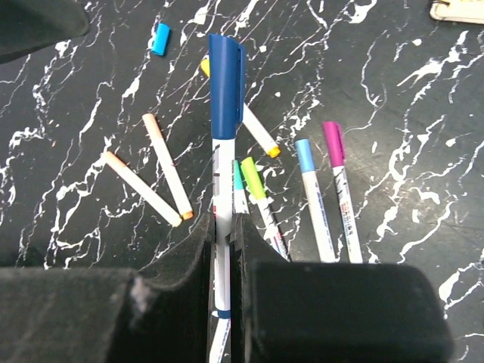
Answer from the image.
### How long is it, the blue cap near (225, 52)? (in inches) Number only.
1.6

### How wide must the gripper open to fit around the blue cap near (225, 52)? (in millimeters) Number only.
15

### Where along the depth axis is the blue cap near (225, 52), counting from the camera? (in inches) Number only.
4.6

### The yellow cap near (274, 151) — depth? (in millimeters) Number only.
281

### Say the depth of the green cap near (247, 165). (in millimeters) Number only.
288

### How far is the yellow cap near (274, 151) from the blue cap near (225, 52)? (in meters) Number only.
0.170

